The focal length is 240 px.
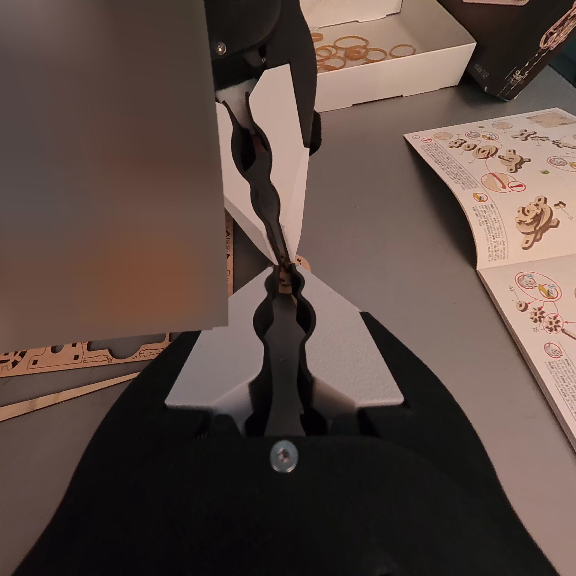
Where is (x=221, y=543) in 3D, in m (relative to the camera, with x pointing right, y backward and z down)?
(-0.011, -0.040, 0.042)

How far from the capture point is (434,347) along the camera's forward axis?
0.480 ft

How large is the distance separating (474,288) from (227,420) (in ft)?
0.568

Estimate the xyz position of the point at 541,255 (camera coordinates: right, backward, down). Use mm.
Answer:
(169, -161, -22)

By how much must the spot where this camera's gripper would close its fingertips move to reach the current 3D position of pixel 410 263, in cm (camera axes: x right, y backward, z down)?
(8.9, -1.8, -0.4)

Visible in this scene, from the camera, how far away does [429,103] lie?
24.3cm

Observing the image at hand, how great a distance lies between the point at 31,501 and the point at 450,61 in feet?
1.481

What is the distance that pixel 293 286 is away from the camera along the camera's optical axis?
126 millimetres

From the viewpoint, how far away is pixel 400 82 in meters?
0.239

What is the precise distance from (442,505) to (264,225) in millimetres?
130

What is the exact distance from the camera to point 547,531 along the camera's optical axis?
108 mm

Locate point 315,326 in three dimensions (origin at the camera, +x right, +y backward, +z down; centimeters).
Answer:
(1.0, -8.9, 1.4)

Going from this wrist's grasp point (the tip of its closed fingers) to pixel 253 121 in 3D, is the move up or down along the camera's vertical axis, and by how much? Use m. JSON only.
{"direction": "up", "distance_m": 0.077}

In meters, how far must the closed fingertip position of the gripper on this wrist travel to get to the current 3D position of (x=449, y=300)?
0.109

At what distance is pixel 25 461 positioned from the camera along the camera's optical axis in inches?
5.51

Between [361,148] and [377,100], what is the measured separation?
0.077 metres

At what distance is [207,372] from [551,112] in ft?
1.148

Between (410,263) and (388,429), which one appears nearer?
(388,429)

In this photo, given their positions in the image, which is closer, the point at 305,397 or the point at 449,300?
the point at 305,397

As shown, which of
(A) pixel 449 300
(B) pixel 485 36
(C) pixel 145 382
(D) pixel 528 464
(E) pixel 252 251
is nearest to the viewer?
(C) pixel 145 382

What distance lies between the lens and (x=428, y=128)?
0.228 metres

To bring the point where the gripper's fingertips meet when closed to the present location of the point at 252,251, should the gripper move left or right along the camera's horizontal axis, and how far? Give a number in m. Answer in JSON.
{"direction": "left", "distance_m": 0.026}

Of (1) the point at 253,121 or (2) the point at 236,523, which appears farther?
(1) the point at 253,121

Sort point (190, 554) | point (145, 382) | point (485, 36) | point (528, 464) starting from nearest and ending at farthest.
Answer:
point (190, 554), point (145, 382), point (528, 464), point (485, 36)

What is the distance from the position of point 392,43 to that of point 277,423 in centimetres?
43.0

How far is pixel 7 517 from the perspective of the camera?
129 millimetres

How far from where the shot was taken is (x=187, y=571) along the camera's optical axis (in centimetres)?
3.7
